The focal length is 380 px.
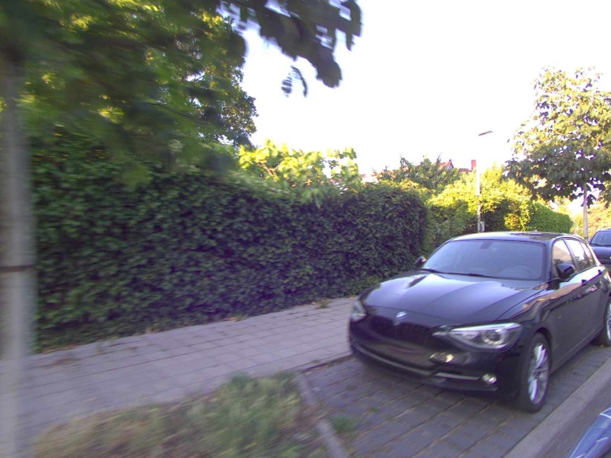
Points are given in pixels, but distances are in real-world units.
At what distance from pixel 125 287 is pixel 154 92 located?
3904 mm

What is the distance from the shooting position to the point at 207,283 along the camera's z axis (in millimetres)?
6128

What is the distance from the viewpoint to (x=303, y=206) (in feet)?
24.0

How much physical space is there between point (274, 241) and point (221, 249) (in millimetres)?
1150

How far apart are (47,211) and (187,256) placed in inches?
75.7

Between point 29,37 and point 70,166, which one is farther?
point 70,166

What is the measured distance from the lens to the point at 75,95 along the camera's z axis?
2.12 metres

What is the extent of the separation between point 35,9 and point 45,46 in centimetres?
12

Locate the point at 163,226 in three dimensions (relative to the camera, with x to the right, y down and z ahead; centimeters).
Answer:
(-204, -3, 548)

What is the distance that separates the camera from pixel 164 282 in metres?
5.55

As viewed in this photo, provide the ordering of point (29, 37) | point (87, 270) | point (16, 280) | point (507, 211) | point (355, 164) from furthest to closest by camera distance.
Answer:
1. point (507, 211)
2. point (355, 164)
3. point (87, 270)
4. point (16, 280)
5. point (29, 37)

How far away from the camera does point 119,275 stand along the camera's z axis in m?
5.22

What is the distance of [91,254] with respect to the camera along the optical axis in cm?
495

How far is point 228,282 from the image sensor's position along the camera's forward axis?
6.25 metres

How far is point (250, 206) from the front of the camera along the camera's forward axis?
21.2 feet

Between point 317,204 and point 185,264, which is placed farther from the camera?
point 317,204

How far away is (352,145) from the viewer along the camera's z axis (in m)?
9.01

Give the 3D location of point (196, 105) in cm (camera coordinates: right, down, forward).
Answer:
(-74, -80, 257)

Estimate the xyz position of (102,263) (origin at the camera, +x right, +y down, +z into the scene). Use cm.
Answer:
(-269, 44, 507)

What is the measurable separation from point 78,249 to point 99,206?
60 centimetres

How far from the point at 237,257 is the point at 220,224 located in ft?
2.36

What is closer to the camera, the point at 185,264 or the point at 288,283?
the point at 185,264

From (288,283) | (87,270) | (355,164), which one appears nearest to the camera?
(87,270)
